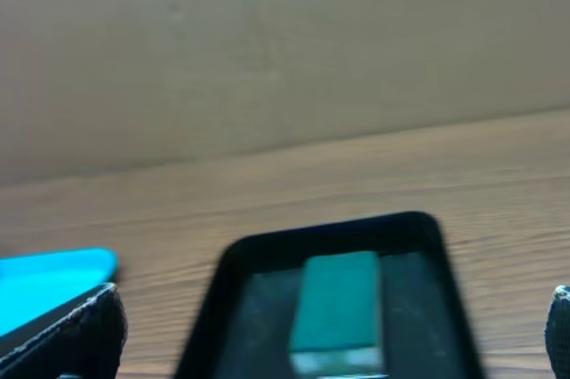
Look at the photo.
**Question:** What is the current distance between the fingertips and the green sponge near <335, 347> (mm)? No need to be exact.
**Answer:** 205 mm

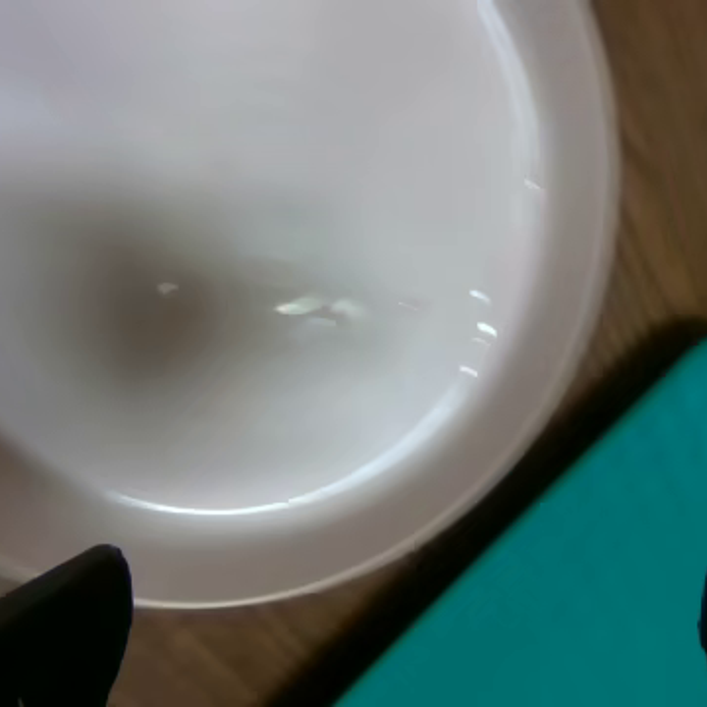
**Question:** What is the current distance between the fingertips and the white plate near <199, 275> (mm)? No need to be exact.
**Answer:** 101 mm

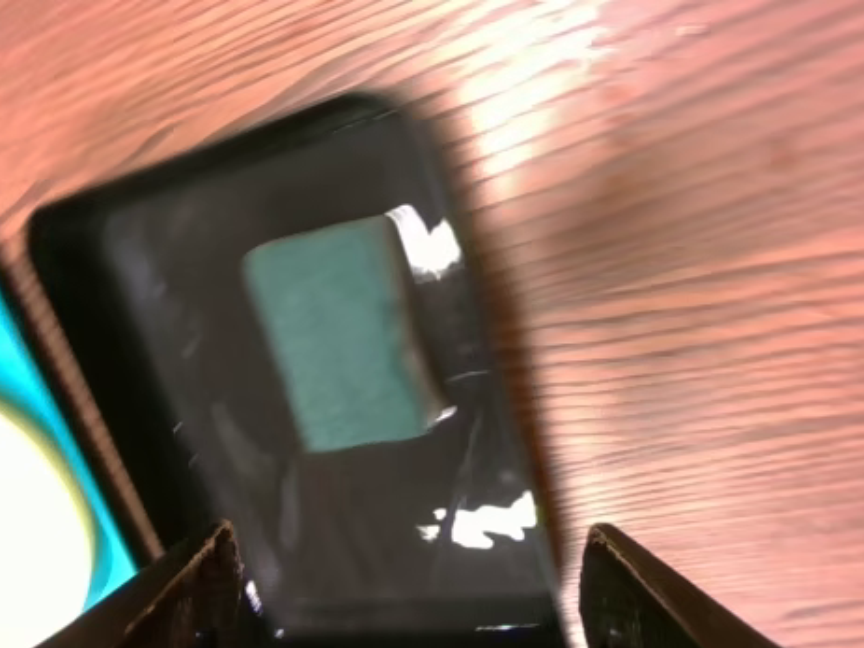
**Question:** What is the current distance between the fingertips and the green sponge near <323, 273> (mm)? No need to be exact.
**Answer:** 153 mm

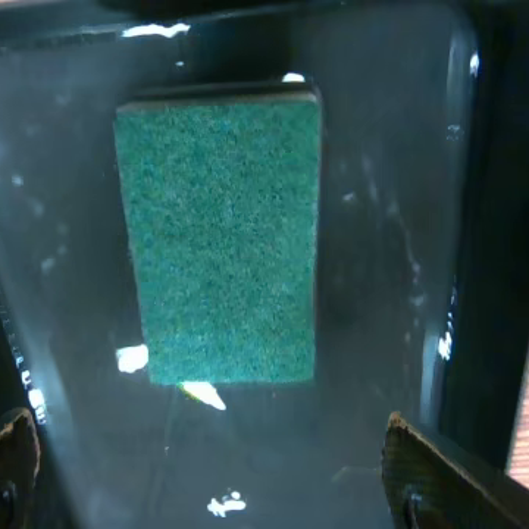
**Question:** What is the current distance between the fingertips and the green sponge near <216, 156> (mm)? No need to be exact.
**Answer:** 71 mm

